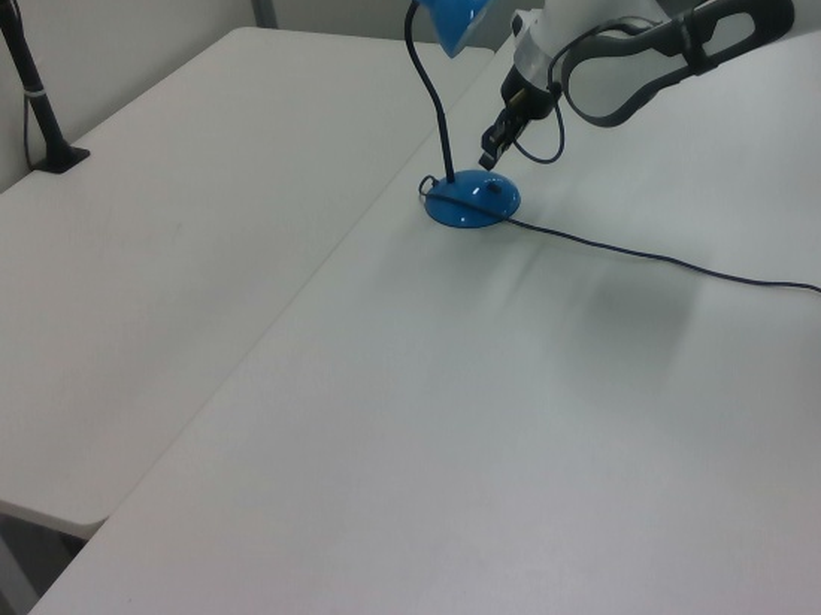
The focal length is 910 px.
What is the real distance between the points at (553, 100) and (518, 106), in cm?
4.5
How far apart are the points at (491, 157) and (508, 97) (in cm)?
11.5
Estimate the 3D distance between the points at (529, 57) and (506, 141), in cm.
14.7
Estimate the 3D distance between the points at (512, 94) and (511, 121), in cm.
3.7
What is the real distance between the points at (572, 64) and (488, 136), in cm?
21.4
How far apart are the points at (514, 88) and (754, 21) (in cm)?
34.6
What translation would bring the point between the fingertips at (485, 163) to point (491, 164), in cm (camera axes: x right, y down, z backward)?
0.8, 0.3, 1.3
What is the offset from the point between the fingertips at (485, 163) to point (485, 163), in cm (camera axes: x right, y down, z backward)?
0.0, 0.2, 1.7
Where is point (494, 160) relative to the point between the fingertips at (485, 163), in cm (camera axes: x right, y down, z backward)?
1.2, -0.2, 2.0
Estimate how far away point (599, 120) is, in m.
1.019
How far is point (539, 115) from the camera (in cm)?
118.0
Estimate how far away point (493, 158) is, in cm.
127.3
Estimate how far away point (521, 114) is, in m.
1.176
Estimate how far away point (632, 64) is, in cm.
96.8
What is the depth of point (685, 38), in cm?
93.4
